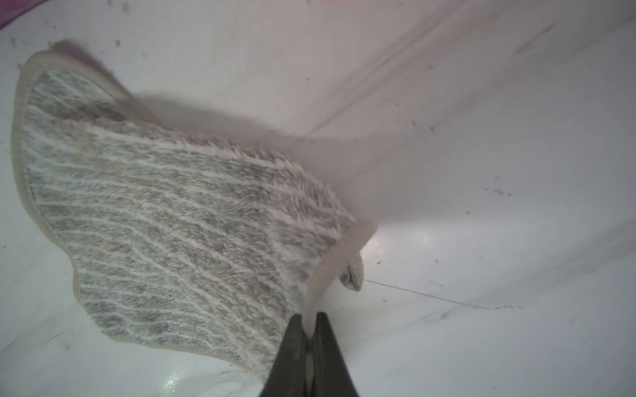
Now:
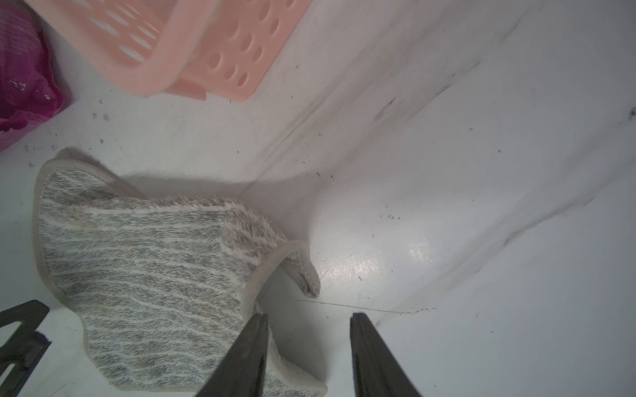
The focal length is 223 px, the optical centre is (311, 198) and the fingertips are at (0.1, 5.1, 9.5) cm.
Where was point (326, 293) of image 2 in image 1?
[389, 274]
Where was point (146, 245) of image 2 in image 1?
[161, 189]
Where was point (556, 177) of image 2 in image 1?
out of view
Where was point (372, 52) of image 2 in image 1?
out of view
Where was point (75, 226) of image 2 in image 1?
[72, 147]
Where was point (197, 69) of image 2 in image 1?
out of view
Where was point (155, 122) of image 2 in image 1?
[196, 22]
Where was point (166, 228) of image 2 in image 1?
[192, 173]
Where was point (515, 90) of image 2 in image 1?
out of view
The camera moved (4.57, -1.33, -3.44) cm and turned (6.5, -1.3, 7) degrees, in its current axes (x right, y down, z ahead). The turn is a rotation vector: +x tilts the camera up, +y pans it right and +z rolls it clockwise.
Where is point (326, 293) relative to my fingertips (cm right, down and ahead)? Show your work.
Match in image 1: (389, 274)
Lens distortion: small
With the camera's turn undone = (389, 274) rotated by (-6.5, 1.3, -7) degrees = (409, 293)
Parallax in x = 409 - 326 = 83 px
Pixels from centre = 409 - 311 = 98 px
Depth = (focal length · move right - pixels from centre · move ahead) / parallax = (223 · 4.57 - 98 · (-3.44)) / 83 = (1019.11 - (-337.12)) / 83 = 1356.23 / 83 = 16.3 cm
Right of the camera ≈ 1.1 cm
Down from the camera ≈ 6.5 cm
Offset = (right, down, depth) - fingertips = (1.1, 6.5, 16.3) - (0.1, 5.1, 9.5) = (1.0, 1.4, 6.8) cm
Between the fingers? no
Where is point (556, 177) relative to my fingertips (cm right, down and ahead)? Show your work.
Match in image 1: out of view, so can't triangulate
Depth ≈ 12.6 cm
Right of the camera = (x - centre x) · depth / focal length = (556 - 311) · 12.6 / 223 = 13.8 cm
Down from the camera = (y - centre y) · depth / focal length = (177 - 198) · 12.6 / 223 = -1.2 cm
Offset = (right, down, depth) - fingertips = (13.8, -1.2, 12.6) - (0.1, 5.1, 9.5) = (13.7, -6.3, 3.1) cm
Between the fingers? no
